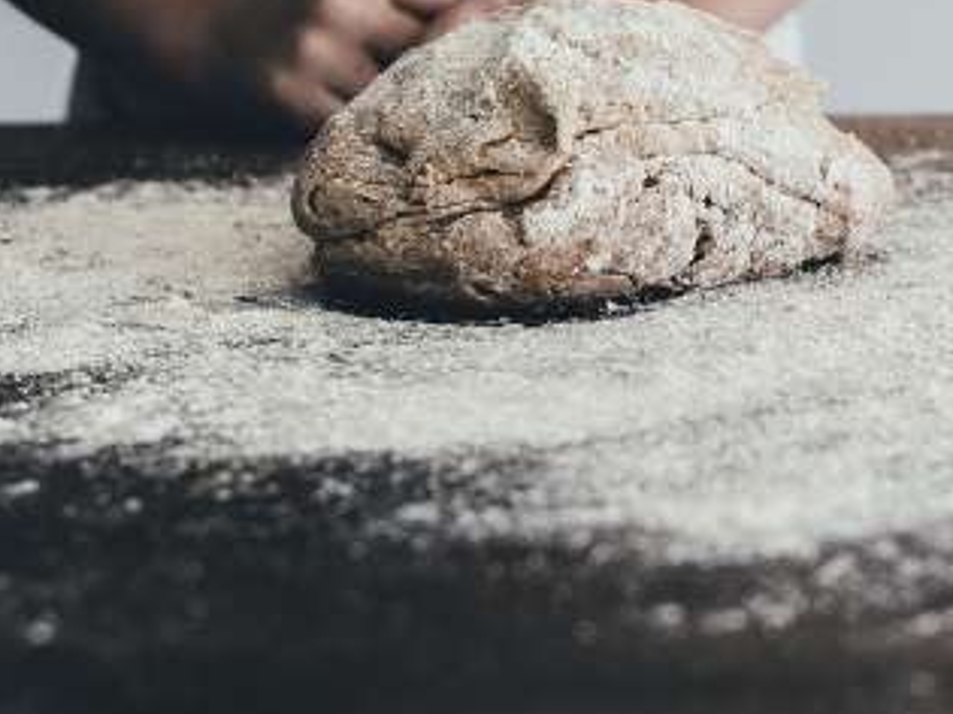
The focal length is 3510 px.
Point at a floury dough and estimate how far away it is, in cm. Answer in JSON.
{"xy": [582, 167], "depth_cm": 133.6}
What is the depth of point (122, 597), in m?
1.08
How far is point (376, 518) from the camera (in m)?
1.13
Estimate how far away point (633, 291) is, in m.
1.35
